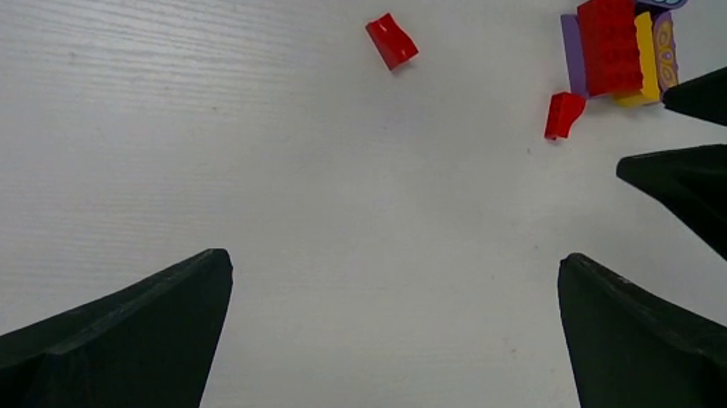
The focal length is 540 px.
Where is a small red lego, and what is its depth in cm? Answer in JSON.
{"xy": [393, 43], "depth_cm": 33.2}
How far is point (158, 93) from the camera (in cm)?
30.0
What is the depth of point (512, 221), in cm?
37.4
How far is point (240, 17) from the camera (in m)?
0.315
